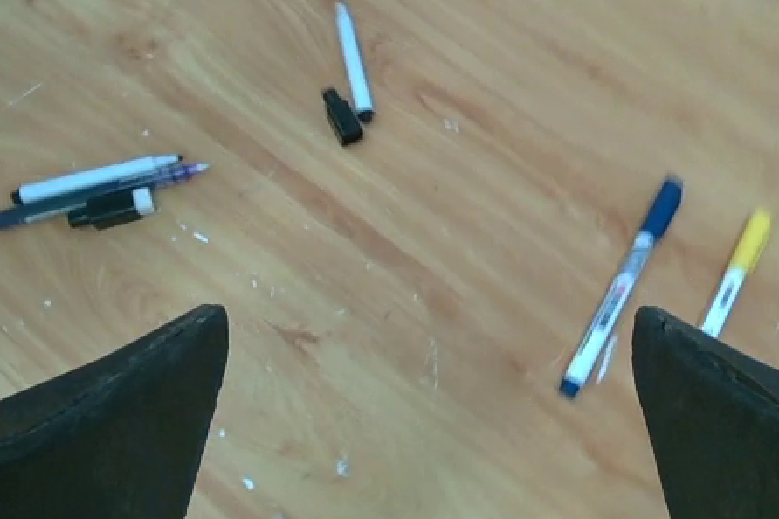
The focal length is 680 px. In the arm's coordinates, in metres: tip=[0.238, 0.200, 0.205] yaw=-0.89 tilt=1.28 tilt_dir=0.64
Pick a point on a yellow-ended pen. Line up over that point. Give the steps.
Yellow-ended pen: pixel (746, 254)
Spot straight below the gripper: (366, 436)
Gap right in the image ~ 0.205 m
Gap up in the image ~ 0.098 m
Image right, in the arm's axes = (cos(yaw), sin(yaw)) = (cos(-0.89), sin(-0.89)) = (0.629, -0.777)
Image up, in the arm's axes = (-sin(yaw), cos(yaw)) = (0.777, 0.629)
Move = gap right * image right + gap up * image up = 0.205 * (0.629, -0.777) + 0.098 * (0.777, 0.629) = (0.205, -0.098) m
Target = tip + move = (0.238, 0.200) + (0.205, -0.098) = (0.443, 0.102) m
Length of the move = sqrt(0.205**2 + (-0.098)**2) = 0.227 m
Lined up before moving (within 0.02 m)? 0.227 >= 0.02, so no
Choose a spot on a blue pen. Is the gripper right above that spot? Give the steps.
Blue pen: pixel (661, 212)
Spot straight below the gripper: (366, 436)
Gap right in the image ~ 0.159 m
Gap up in the image ~ 0.122 m
Image right, in the arm's axes = (cos(yaw), sin(yaw)) = (cos(-0.89), sin(-0.89)) = (0.629, -0.777)
Image up, in the arm's axes = (-sin(yaw), cos(yaw)) = (0.777, 0.629)
Move = gap right * image right + gap up * image up = 0.159 * (0.629, -0.777) + 0.122 * (0.777, 0.629) = (0.195, -0.047) m
Target = tip + move = (0.238, 0.200) + (0.195, -0.047) = (0.433, 0.153) m
Length of the move = sqrt(0.195**2 + (-0.047)**2) = 0.201 m
Lined up (within 0.02 m)? 0.201 >= 0.02, so no
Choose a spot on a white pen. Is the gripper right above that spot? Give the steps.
White pen: pixel (44, 189)
Spot straight below the gripper: (366, 436)
Gap right in the image ~ -0.169 m
Gap up in the image ~ 0.117 m
Image right, in the arm's axes = (cos(yaw), sin(yaw)) = (cos(-0.89), sin(-0.89)) = (0.629, -0.777)
Image up, in the arm's axes = (-sin(yaw), cos(yaw)) = (0.777, 0.629)
Move = gap right * image right + gap up * image up = -0.169 * (0.629, -0.777) + 0.117 * (0.777, 0.629) = (-0.015, 0.205) m
Target = tip + move = (0.238, 0.200) + (-0.015, 0.205) = (0.223, 0.405) m
Length of the move = sqrt((-0.015)**2 + 0.205**2) = 0.206 m
Lined up (within 0.02 m)? 0.206 >= 0.02, so no
